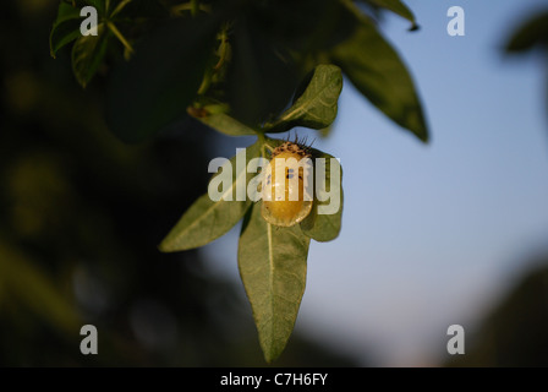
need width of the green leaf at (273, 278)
0.2 inches
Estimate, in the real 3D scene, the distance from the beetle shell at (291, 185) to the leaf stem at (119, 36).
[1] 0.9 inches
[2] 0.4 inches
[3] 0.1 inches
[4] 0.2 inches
[1]
